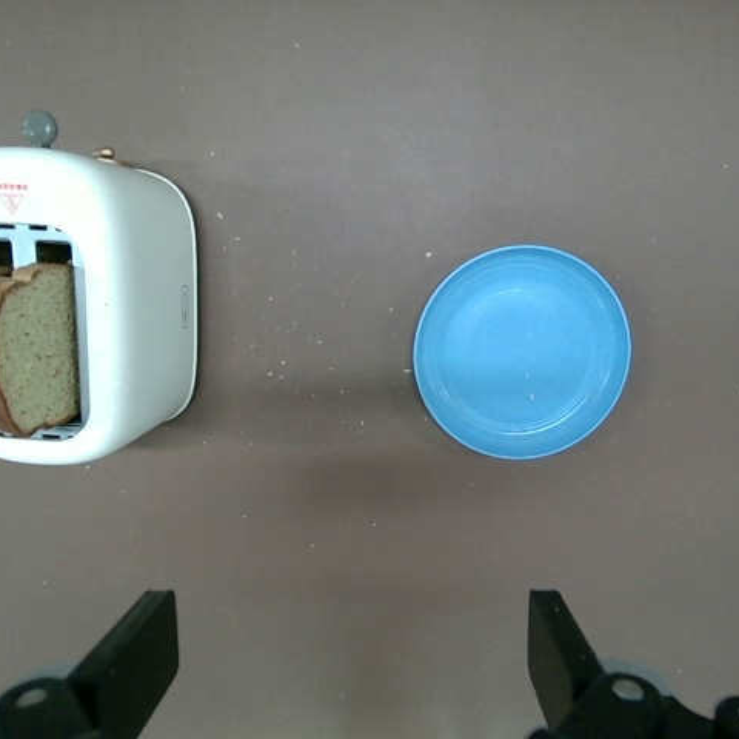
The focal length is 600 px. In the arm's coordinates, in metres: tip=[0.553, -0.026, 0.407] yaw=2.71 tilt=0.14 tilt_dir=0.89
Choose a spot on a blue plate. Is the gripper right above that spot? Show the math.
Blue plate: at (522, 337)
Going straight down, the gripper lands at: (398, 344)
Offset right in the picture ≈ 0.117 m
Offset up in the picture ≈ 0.005 m
Picture right, in the arm's axes = (cos(yaw), sin(yaw)) = (cos(2.71), sin(2.71)) = (-0.908, 0.418)
Picture up, in the arm's axes = (-sin(yaw), cos(yaw)) = (-0.418, -0.908)
Move = offset right × picture right + offset up × picture up = 0.117 × (-0.908, 0.418) + 0.005 × (-0.418, -0.908) = (-0.108, 0.044) m
Target = tip + move = (0.553, -0.026) + (-0.108, 0.044) = (0.445, 0.018) m
Length of the move = √((-0.108)² + 0.044²) = 0.117 m
Lined up (within 0.02 m)? 0.117 ≥ 0.02, so no
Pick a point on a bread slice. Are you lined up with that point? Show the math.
Bread slice: at (23, 316)
Going straight down, the gripper lands at: (398, 344)
Offset right in the picture ≈ -0.226 m
Offset up in the picture ≈ 0.055 m
Picture right, in the arm's axes = (cos(yaw), sin(yaw)) = (cos(2.71), sin(2.71)) = (-0.908, 0.418)
Picture up, in the arm's axes = (-sin(yaw), cos(yaw)) = (-0.418, -0.908)
Move = offset right × picture right + offset up × picture up = -0.226 × (-0.908, 0.418) + 0.055 × (-0.418, -0.908) = (0.182, -0.144) m
Target = tip + move = (0.553, -0.026) + (0.182, -0.144) = (0.735, -0.170) m
Length of the move = √(0.182² + (-0.144)²) = 0.232 m
Lined up (within 0.02 m)? 0.232 ≥ 0.02, so no
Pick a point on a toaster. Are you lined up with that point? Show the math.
Toaster: at (16, 207)
Going straight down, the gripper lands at: (398, 344)
Offset right in the picture ≈ -0.247 m
Offset up in the picture ≈ 0.123 m
Picture right, in the arm's axes = (cos(yaw), sin(yaw)) = (cos(2.71), sin(2.71)) = (-0.908, 0.418)
Picture up, in the arm's axes = (-sin(yaw), cos(yaw)) = (-0.418, -0.908)
Move = offset right × picture right + offset up × picture up = -0.247 × (-0.908, 0.418) + 0.123 × (-0.418, -0.908) = (0.173, -0.215) m
Target = tip + move = (0.553, -0.026) + (0.173, -0.215) = (0.726, -0.241) m
Length of the move = √(0.173² + (-0.215)²) = 0.276 m
Lined up (within 0.02 m)? 0.276 ≥ 0.02, so no
